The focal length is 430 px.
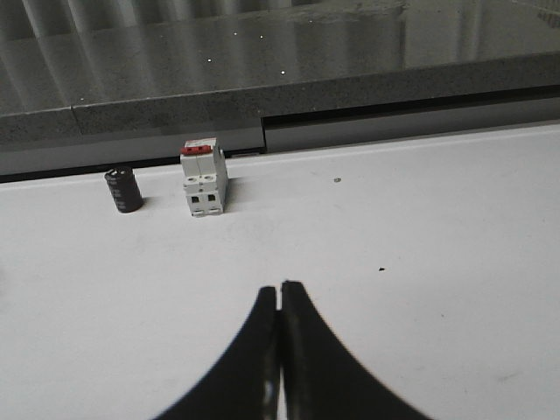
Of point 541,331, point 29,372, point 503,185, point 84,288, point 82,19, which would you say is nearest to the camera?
point 541,331

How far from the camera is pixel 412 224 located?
1.361 ft

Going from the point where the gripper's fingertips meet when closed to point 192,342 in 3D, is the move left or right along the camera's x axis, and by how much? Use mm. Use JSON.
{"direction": "left", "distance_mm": 67}

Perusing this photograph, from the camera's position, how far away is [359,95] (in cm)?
51.8

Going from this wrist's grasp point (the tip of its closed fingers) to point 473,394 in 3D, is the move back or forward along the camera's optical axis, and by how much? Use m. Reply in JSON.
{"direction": "forward", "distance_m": 0.149}

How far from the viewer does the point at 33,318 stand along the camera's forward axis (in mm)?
367

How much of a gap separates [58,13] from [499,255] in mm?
1116

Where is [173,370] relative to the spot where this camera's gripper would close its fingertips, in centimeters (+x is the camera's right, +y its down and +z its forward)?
(-7.6, 8.9, 19.0)

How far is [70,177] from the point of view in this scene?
0.594 meters

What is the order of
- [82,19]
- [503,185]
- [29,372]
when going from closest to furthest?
[29,372]
[503,185]
[82,19]

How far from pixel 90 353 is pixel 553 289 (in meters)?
0.353

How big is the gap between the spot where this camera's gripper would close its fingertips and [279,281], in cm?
25.6

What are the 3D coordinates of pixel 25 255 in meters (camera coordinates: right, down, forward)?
(-0.260, 0.057, 0.450)

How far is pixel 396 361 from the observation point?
0.291m

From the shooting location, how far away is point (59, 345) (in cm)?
33.9

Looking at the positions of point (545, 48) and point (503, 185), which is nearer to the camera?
point (503, 185)

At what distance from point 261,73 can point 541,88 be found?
0.355 m

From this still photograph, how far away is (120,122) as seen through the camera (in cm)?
53.4

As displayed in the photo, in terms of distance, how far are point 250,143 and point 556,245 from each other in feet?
1.196

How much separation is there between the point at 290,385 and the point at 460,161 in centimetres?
47.4

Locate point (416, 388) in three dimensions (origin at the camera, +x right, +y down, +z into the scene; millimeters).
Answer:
(88, 118, 272)

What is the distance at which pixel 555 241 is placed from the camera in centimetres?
37.2

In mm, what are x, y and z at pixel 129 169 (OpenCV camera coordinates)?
(-167, -34, 488)

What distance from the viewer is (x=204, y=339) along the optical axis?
326 mm

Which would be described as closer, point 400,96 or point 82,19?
point 400,96

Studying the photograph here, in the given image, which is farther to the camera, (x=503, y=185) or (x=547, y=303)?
(x=503, y=185)
